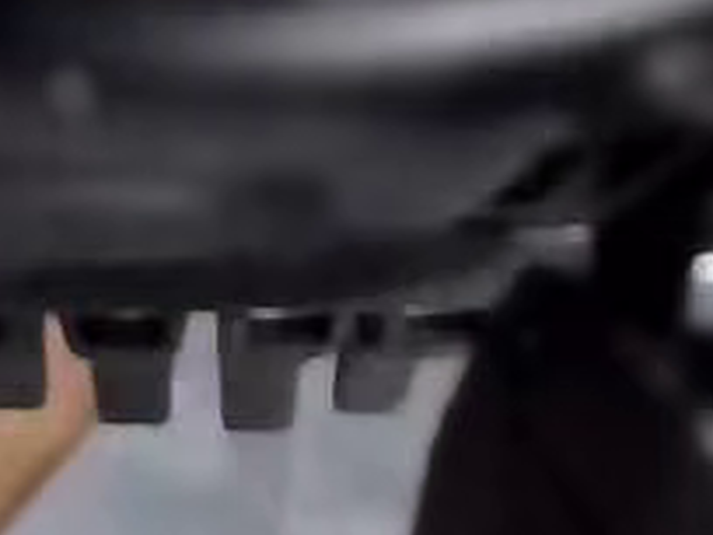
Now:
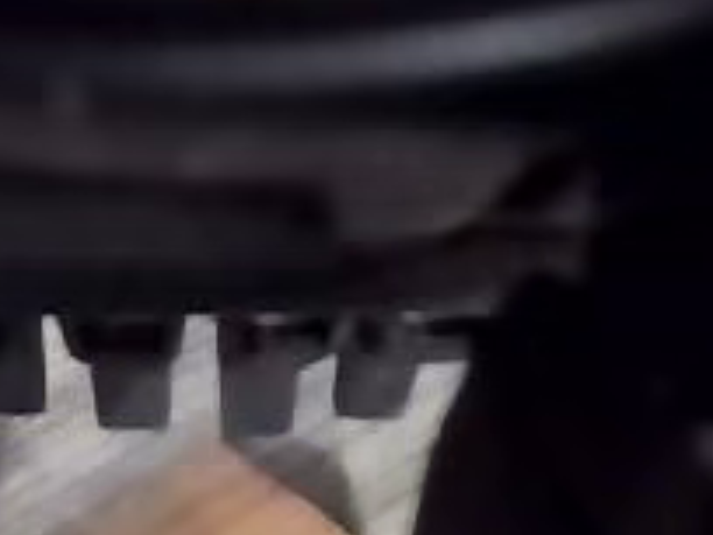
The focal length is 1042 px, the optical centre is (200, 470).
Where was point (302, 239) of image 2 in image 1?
on the gripper
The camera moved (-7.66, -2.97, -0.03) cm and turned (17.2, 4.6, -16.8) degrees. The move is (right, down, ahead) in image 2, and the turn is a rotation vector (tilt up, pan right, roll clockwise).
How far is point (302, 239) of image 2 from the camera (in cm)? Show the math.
Same point in image 1: it moves with the camera, so can't triangulate
Estimated depth ≈ 5.9 cm
